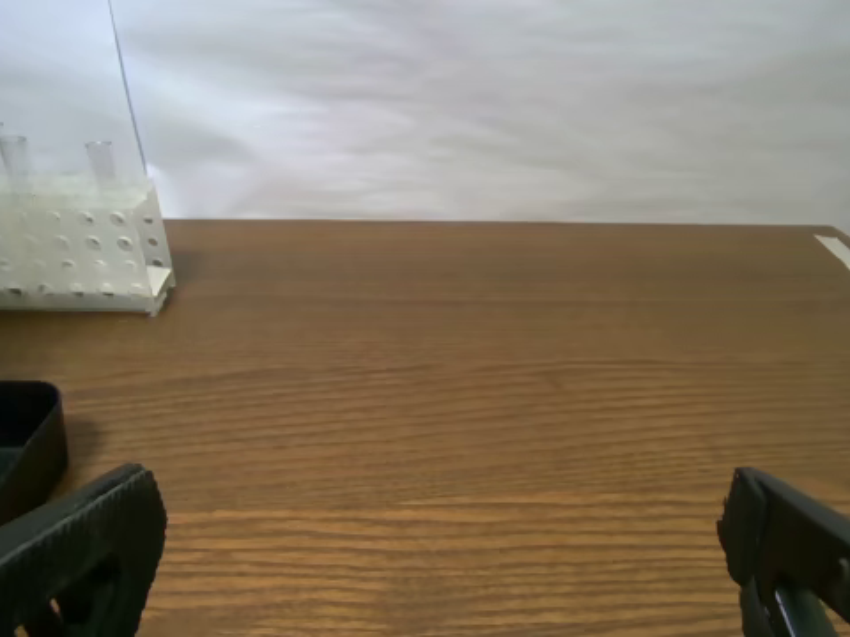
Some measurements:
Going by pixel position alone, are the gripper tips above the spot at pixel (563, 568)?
yes
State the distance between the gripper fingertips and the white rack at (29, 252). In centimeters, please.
44.0 centimeters
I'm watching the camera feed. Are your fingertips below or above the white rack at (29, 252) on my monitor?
below
